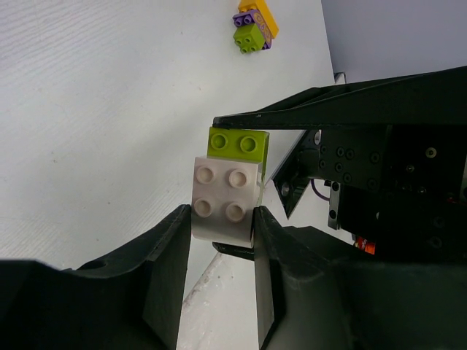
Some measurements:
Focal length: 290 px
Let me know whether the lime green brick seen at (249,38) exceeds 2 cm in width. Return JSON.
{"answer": true}
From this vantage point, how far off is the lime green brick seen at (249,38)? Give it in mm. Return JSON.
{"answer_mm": 390}
